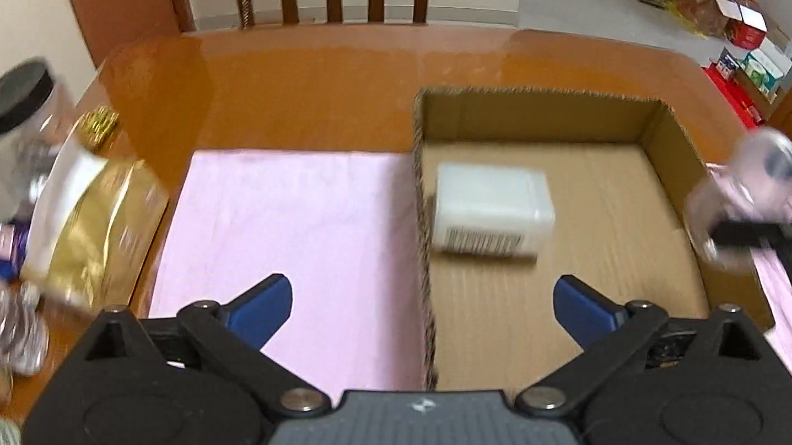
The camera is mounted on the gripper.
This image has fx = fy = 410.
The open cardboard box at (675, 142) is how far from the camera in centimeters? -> 33.4
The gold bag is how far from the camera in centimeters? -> 23.5
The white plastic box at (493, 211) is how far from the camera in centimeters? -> 26.9
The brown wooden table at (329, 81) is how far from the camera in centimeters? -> 44.2
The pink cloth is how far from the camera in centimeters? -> 32.2
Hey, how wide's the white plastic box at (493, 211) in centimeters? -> 8.3
